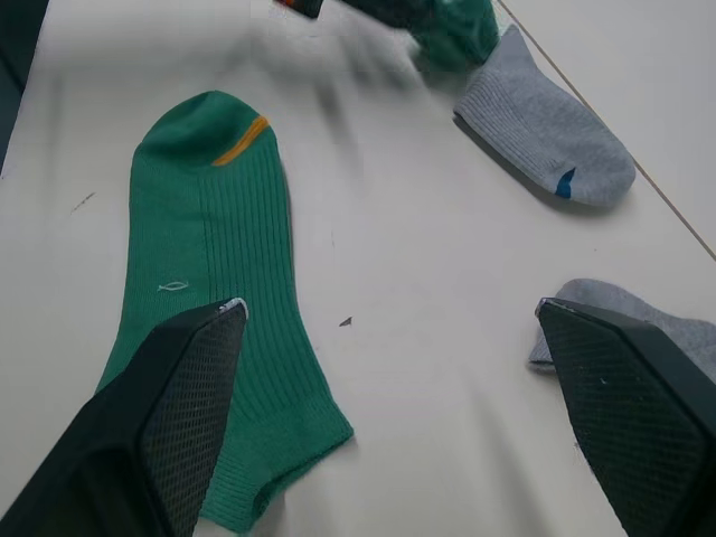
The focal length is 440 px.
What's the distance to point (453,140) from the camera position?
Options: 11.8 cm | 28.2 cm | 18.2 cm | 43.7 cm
28.2 cm
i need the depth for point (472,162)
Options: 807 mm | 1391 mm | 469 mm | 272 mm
272 mm
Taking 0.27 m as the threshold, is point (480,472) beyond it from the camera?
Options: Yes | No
No
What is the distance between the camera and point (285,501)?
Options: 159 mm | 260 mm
159 mm
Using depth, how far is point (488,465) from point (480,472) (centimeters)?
0.5 cm
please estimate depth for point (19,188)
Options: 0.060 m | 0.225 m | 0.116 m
0.225 m
